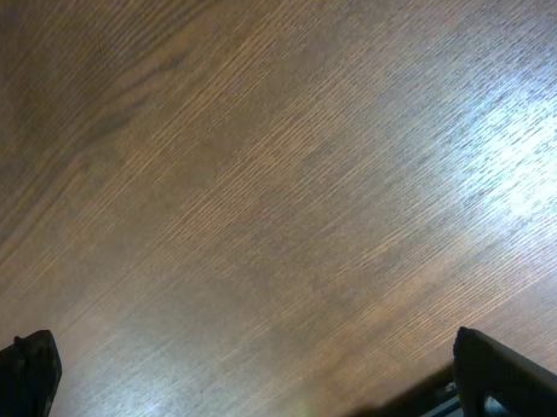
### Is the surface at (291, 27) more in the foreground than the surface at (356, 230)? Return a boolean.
true

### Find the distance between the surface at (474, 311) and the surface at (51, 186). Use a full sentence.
The segment joining the surface at (474, 311) and the surface at (51, 186) has a length of 12.8 inches.

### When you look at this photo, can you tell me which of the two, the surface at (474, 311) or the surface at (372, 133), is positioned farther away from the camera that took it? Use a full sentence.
Comparing the surface at (474, 311) with the surface at (372, 133), the object at greater depth is the surface at (474, 311).

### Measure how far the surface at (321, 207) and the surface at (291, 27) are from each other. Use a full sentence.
In the real scene, the surface at (321, 207) and the surface at (291, 27) are separated by 4.6 inches, point to point.

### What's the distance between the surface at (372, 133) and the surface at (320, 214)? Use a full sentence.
In the real scene, the surface at (372, 133) and the surface at (320, 214) are separated by 2.5 inches, point to point.

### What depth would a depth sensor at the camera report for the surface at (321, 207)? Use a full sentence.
In this image, the depth of the surface at (321, 207) is roughly 10.8 inches.

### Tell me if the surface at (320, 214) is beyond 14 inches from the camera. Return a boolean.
false

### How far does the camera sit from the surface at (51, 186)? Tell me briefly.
The surface at (51, 186) sits 10.3 inches from the camera.

